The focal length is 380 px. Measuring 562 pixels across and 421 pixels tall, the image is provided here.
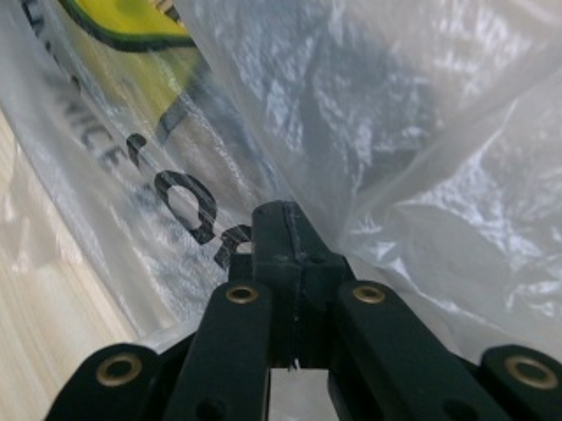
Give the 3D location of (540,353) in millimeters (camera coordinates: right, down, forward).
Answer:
(40, 22, 62)

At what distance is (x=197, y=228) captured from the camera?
153 millimetres

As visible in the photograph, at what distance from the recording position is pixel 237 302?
0.228 ft

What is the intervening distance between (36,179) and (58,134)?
0.026m

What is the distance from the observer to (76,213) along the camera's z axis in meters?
0.165

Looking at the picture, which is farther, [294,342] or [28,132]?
[28,132]

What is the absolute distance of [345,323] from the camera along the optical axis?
0.068m

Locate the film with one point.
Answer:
(404, 132)

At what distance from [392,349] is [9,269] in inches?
7.01

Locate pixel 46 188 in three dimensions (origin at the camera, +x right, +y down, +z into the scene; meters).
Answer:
(-0.111, -0.010, 0.171)

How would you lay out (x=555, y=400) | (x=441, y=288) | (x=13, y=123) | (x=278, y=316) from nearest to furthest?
(x=555, y=400) → (x=278, y=316) → (x=441, y=288) → (x=13, y=123)

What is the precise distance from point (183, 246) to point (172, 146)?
4.4 cm

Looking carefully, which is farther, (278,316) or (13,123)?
(13,123)

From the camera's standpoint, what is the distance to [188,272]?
0.150 m

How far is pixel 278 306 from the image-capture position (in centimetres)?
8.1

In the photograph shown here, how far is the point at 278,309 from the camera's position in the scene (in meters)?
0.081

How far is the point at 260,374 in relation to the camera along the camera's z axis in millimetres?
53
